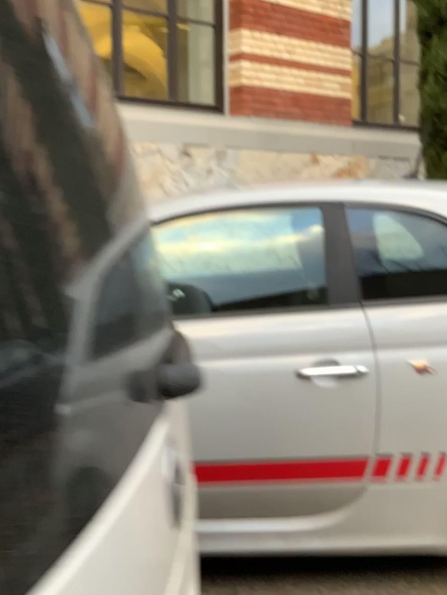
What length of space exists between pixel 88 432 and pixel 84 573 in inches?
5.2

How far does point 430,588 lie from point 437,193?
1394 mm

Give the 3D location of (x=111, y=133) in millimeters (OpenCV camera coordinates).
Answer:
(-136, -200, 979)

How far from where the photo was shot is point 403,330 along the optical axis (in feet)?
9.14

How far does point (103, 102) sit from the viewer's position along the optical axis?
1.02 metres

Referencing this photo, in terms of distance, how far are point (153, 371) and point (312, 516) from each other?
2.04m

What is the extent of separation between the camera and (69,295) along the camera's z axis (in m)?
0.70

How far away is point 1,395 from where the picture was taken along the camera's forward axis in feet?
1.73

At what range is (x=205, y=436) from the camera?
2.80 meters

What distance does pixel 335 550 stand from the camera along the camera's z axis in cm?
289

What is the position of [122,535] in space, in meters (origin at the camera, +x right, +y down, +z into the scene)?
(-0.10, 0.22, 0.79)

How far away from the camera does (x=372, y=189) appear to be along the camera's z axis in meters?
2.89

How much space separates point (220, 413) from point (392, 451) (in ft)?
1.93

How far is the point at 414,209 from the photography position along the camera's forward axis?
115 inches

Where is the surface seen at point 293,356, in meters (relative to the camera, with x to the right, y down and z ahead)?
(0.23, 0.20, 2.78)

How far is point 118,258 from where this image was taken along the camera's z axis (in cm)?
89
